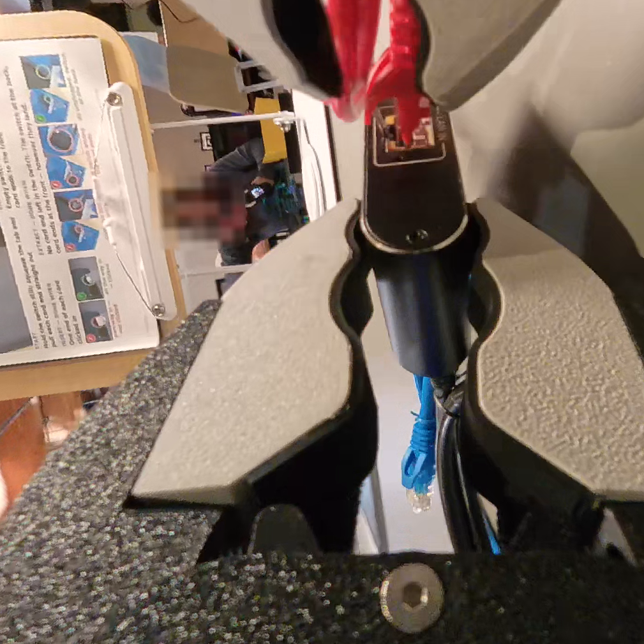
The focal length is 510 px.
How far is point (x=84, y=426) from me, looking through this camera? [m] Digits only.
0.081
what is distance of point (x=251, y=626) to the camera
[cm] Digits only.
5.4
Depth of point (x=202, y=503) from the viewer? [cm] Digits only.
6.9
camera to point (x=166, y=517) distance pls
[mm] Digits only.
69
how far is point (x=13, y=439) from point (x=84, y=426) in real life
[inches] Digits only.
236.5
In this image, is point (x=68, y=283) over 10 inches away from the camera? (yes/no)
yes
